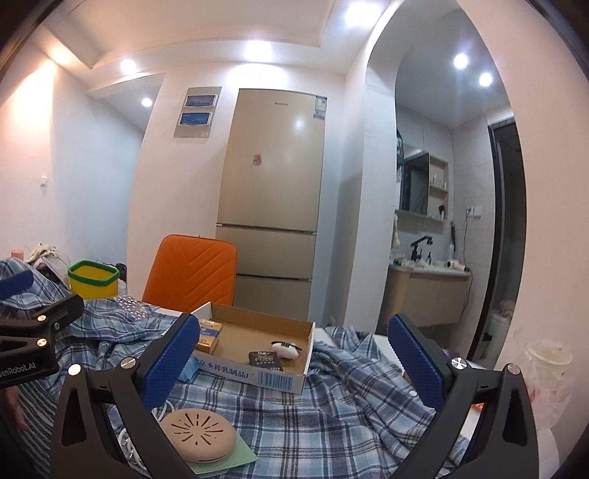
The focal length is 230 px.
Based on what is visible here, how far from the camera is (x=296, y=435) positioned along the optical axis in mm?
193

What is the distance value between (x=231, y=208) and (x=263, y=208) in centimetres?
16.1

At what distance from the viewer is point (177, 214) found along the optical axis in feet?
5.05

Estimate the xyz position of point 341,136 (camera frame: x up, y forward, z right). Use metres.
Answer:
(0.901, 1.636, 0.381)

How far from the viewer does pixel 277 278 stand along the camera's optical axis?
1149 millimetres

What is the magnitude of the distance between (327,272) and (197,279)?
1.17 metres

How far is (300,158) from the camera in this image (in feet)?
3.65

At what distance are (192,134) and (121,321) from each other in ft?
5.36

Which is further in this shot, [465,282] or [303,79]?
[303,79]

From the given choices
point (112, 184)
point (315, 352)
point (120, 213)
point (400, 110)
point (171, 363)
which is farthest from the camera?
point (120, 213)

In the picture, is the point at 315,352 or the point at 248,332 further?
the point at 248,332

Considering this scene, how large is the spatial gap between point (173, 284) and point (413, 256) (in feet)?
5.68

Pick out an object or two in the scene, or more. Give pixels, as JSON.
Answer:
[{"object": "beige round disc", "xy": [199, 435]}, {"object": "plastic bag", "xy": [545, 383]}]

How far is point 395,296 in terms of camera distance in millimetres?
1344

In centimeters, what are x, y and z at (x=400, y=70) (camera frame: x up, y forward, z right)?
(142.3, 124.1, 85.2)

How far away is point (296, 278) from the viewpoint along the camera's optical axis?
116.2cm

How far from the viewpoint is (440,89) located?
1.27 meters

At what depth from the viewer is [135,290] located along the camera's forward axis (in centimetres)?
155.2
